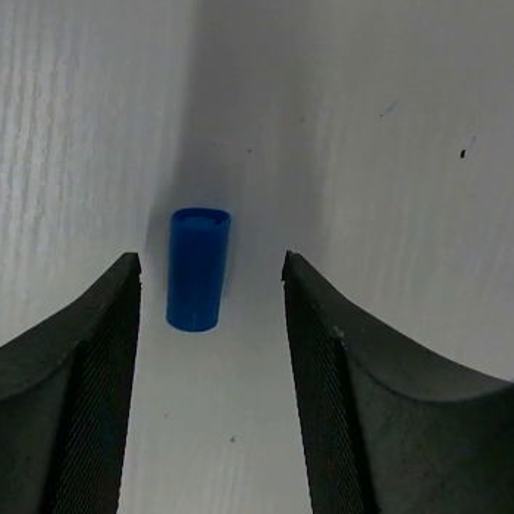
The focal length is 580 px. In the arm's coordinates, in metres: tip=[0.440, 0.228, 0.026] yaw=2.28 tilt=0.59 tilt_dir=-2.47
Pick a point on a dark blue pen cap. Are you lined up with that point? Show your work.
Dark blue pen cap: at (198, 228)
Where the gripper would land: (209, 262)
Error right in the picture ~ -0.002 m
Error up in the picture ~ 0.010 m
Picture right, in the arm's axes = (cos(yaw), sin(yaw)) = (cos(2.28), sin(2.28)) = (-0.651, 0.759)
Picture up, in the arm's axes = (-sin(yaw), cos(yaw)) = (-0.759, -0.651)
Move = error right * picture right + error up * picture up = -0.002 * (-0.651, 0.759) + 0.010 * (-0.759, -0.651) = (-0.006, -0.008) m
Target = tip + move = (0.440, 0.228) + (-0.006, -0.008) = (0.434, 0.220) m
Length of the move = sqrt((-0.006)**2 + (-0.008)**2) = 0.010 m
Lined up (within 0.02 m)? 0.010 < 0.02, so yes
